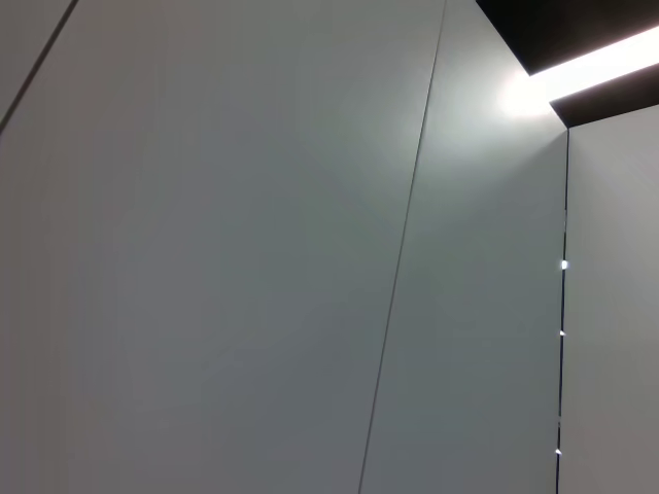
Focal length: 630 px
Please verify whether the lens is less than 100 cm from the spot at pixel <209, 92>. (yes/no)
Yes
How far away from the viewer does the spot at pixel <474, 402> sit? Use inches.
30 in
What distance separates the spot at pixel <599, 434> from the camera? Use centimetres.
88 cm
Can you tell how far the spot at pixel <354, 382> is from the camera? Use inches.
23 in
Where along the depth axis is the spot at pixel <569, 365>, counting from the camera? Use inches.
38 in
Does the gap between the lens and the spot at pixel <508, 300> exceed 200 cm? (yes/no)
No
